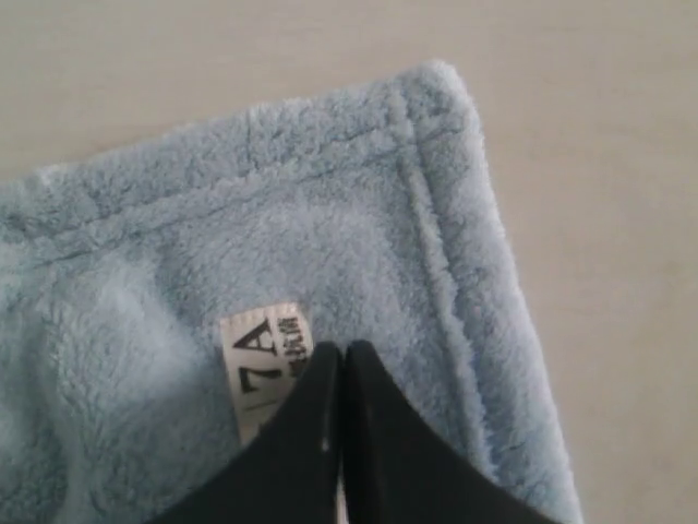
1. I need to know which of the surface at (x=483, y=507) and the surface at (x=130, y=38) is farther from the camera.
The surface at (x=130, y=38)
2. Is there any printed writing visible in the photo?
Yes, there are dark printed characters on a small pale label.
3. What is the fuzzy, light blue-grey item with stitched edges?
A towel or soft cloth
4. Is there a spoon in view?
No, no spoon is visible.
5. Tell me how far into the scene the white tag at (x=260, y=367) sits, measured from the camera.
12.4 centimetres
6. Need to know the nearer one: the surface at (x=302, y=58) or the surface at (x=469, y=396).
The surface at (x=469, y=396)
